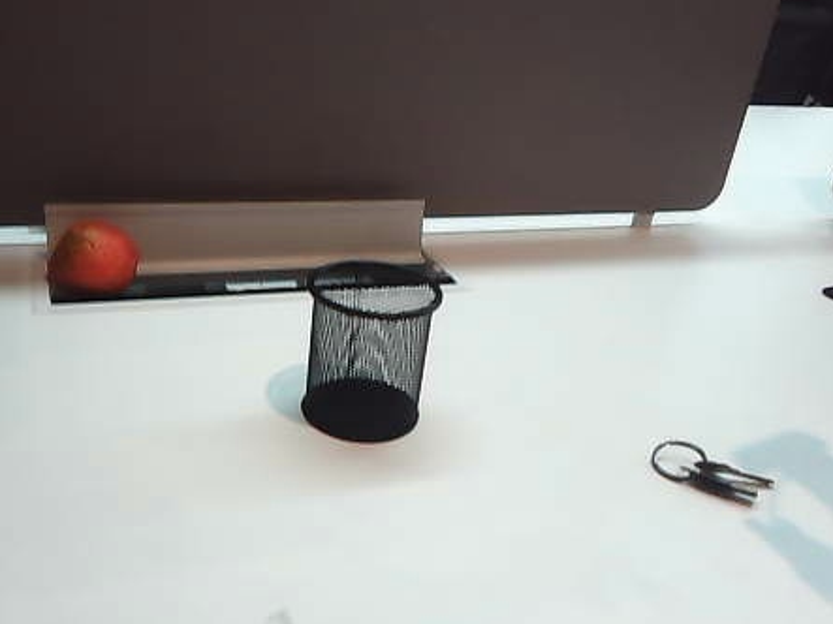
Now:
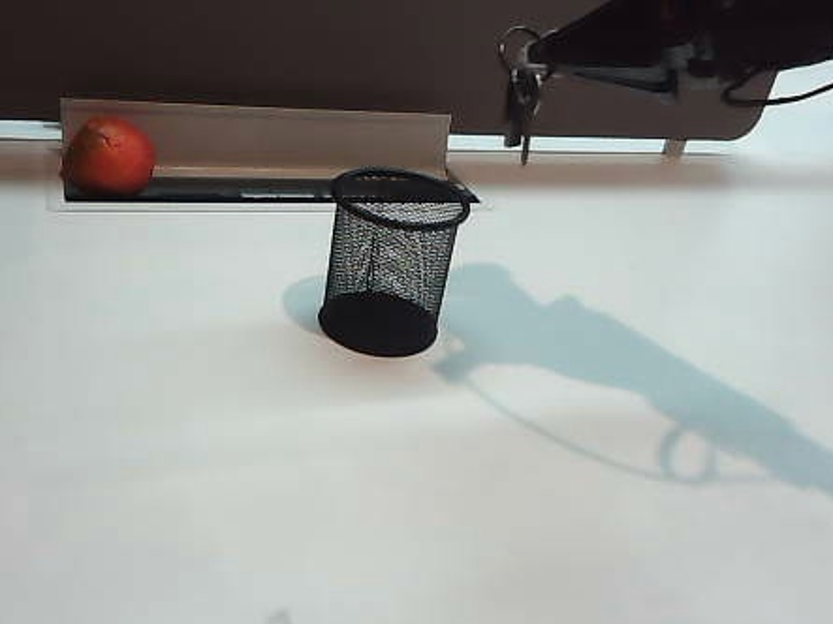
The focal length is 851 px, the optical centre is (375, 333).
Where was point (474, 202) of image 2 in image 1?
[450, 284]
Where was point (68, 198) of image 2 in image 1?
[54, 300]
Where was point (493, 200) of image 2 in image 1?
[469, 280]
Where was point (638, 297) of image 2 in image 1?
[614, 370]
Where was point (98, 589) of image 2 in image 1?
out of view
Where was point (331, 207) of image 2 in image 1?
[311, 300]
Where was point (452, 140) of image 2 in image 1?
[427, 223]
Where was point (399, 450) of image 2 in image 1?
[385, 537]
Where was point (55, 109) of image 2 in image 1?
[40, 215]
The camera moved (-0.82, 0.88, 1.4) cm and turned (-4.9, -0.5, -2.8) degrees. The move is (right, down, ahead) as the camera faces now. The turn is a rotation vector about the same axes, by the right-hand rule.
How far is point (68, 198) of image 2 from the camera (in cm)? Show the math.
Same point in image 1: (54, 300)
Lens distortion: small
Corrected for the turn = (54, 300) rotated by (4.9, 0.5, 2.8) degrees = (64, 211)
Disparity in y = 211 - 198 = 13 px
Pixels from centre = 211 - 333 = -122 px
Depth = (focal length * move down - pixels from centre * move ahead) / disparity = (851 * 0.88 - (-122) * 1.4) / 13 = (748.88 - (-170.8)) / 13 = 919.68 / 13 = 70.7 cm
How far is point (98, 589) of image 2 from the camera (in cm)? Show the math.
Same point in image 1: out of view, so can't triangulate
Estimated depth ~ 37.0 cm
